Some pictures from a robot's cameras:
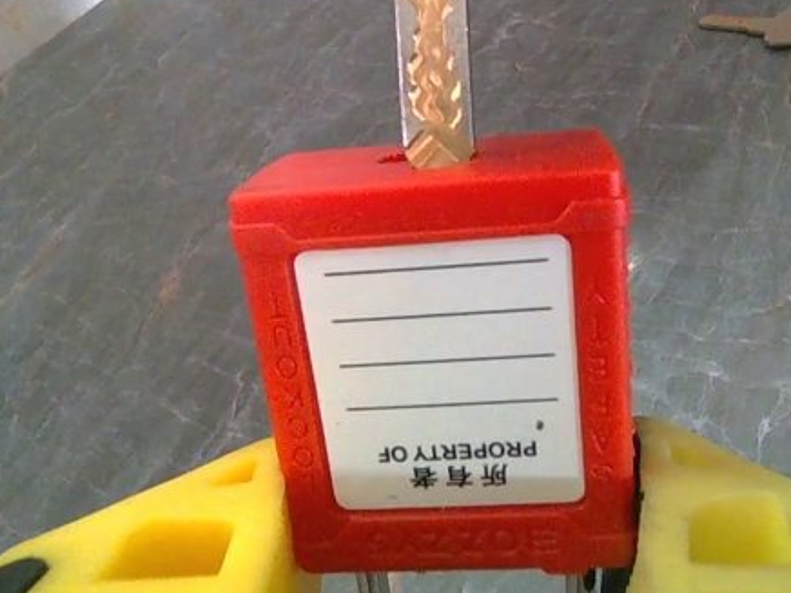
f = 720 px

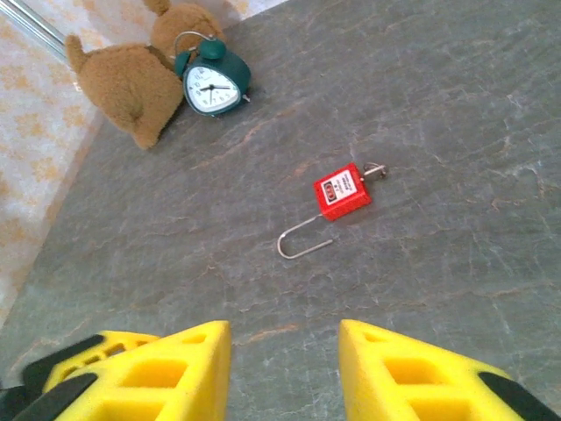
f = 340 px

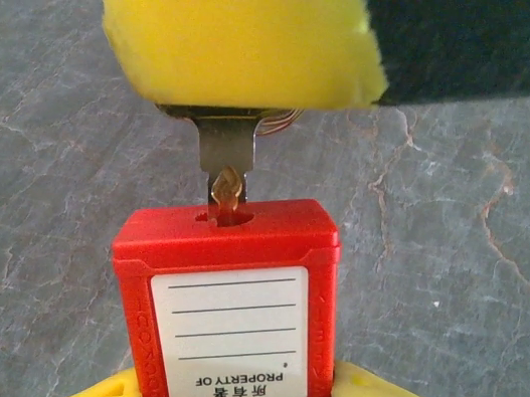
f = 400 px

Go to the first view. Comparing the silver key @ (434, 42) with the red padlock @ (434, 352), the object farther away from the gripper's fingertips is the silver key.
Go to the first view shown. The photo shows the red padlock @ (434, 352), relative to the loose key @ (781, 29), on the left.
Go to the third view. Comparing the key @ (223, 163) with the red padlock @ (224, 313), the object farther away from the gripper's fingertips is the key.
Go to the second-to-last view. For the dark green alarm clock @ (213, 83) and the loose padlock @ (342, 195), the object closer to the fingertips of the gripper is the loose padlock.
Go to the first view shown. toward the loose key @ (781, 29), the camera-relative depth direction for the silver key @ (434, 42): farther
